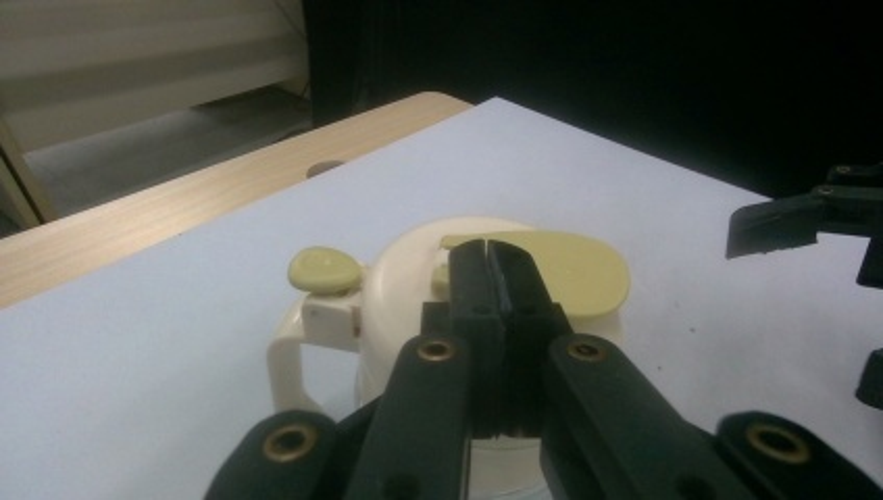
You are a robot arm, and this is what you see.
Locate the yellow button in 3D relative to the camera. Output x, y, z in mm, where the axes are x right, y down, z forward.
-35, 6, 136
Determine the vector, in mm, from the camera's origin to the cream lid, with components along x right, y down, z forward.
-12, 5, 135
